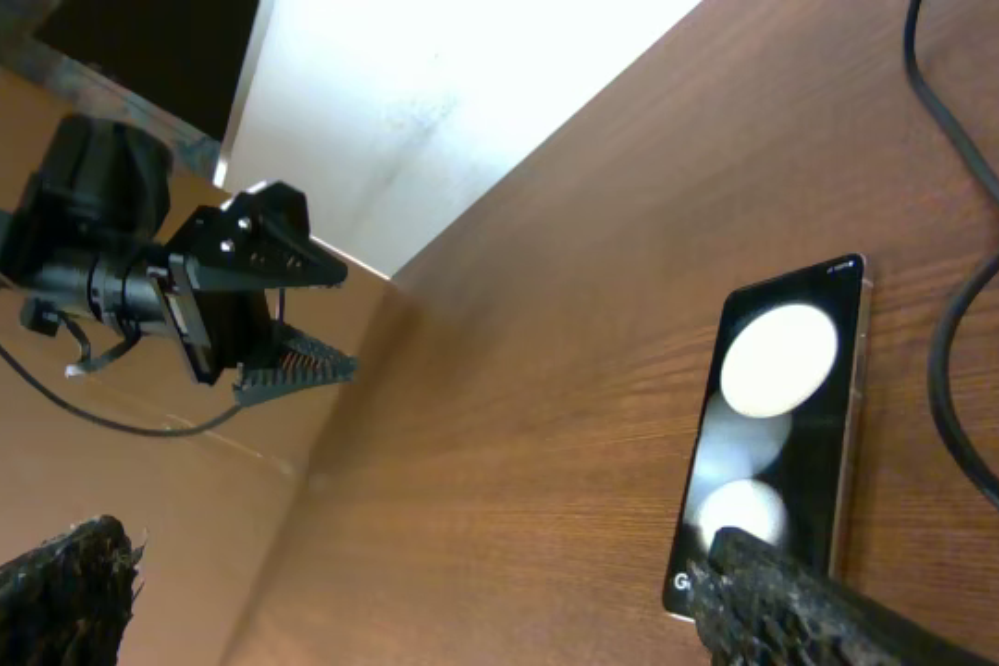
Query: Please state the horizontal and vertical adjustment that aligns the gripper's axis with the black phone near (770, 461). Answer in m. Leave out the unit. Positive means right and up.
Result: (0.14, -0.08)
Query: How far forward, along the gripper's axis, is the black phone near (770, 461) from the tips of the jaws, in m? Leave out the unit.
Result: 0.13
